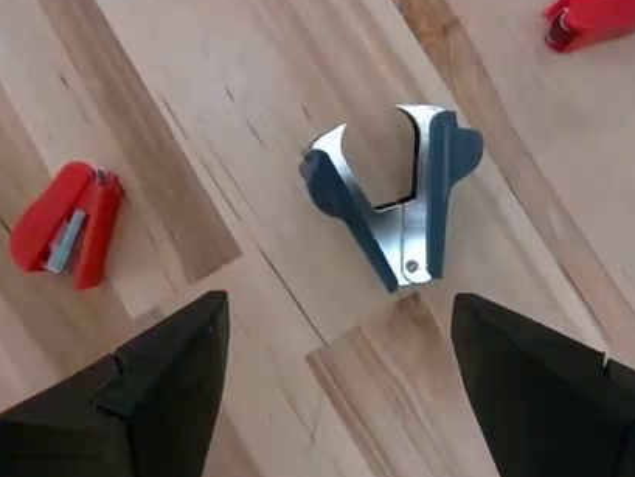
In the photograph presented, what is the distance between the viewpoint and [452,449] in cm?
16.9

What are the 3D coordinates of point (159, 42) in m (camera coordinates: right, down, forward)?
(-0.056, -0.070, 0.176)

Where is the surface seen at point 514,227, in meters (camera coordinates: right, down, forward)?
(0.067, -0.004, 0.173)

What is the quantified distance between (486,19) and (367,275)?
9.9cm

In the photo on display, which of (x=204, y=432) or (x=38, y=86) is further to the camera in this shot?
(x=38, y=86)

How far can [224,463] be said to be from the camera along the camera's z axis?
16.9 centimetres

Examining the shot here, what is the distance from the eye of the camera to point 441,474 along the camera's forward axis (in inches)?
6.63

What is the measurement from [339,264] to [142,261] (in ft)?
0.224

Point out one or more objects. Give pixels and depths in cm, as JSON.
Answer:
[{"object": "blue-handled metal staple remover", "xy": [413, 240], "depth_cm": 15.7}, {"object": "small red stapler", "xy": [67, 226], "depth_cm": 15.8}]

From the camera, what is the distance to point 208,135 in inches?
6.87

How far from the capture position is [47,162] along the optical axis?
17.4 centimetres

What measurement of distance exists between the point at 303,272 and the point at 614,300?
105mm

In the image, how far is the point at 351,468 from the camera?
16.8 centimetres

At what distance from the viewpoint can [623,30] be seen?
0.168 metres

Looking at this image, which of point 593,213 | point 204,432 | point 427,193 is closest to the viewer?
point 204,432

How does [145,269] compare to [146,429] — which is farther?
[145,269]

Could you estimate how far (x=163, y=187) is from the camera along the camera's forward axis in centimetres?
17.4

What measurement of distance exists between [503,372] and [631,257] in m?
0.118
